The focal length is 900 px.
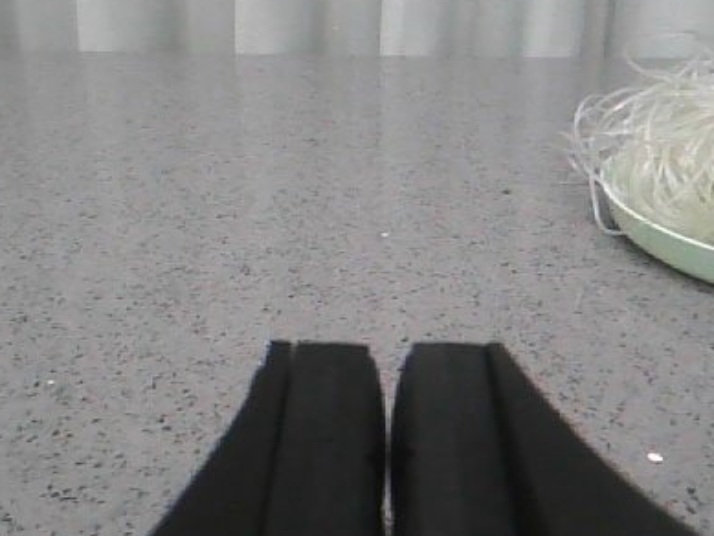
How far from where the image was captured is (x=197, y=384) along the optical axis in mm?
305

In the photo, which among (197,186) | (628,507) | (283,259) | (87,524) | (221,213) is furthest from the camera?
(197,186)

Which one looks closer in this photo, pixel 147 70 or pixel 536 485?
pixel 536 485

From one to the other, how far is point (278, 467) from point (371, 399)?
0.017 m

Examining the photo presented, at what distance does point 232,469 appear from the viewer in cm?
8.9

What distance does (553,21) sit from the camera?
773 millimetres

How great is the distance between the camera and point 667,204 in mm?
377

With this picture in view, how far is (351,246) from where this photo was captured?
40.6 centimetres

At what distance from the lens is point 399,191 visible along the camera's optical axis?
0.471 metres

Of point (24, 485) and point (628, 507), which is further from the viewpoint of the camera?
point (24, 485)

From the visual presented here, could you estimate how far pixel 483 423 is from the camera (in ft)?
0.329

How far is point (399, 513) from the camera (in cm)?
8.8

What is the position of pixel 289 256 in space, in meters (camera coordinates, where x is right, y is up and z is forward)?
(-0.030, 0.005, 0.397)

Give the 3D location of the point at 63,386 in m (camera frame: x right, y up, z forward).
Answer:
(-0.096, -0.038, 0.305)

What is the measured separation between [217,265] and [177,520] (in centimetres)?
31.0

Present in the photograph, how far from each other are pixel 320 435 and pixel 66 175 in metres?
0.426

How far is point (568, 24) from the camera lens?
0.778 meters

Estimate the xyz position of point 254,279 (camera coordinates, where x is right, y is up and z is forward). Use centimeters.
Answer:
(-4.2, -0.5, 37.5)

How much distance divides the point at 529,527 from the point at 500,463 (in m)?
0.013

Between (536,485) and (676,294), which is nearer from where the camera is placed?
(536,485)

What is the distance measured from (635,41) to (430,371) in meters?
0.758

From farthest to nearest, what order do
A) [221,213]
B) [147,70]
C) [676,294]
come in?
1. [147,70]
2. [221,213]
3. [676,294]

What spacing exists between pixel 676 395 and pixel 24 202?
31.8 centimetres
